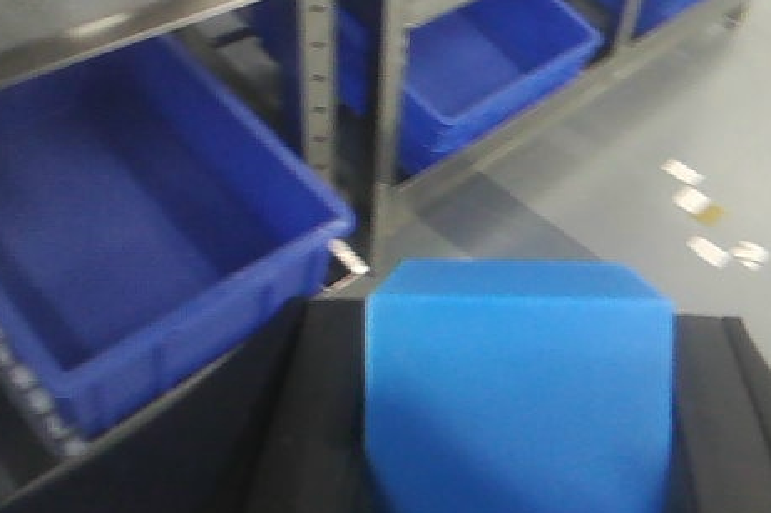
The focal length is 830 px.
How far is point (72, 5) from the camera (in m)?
0.617
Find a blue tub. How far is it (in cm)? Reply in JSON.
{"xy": [148, 223], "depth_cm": 101.2}
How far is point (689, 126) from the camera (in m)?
1.779
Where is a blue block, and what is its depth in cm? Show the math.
Location: (519, 376)
Endpoints: (365, 427), (669, 431)
Size in the image = sqrt((669 - 365)^2 + (431 - 427)^2) = 304 px
Real size: about 3.5 cm
Depth = focal length * real size / size in the image = 830 * 3.5 / 304 = 9.6 cm
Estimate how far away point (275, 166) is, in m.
0.974
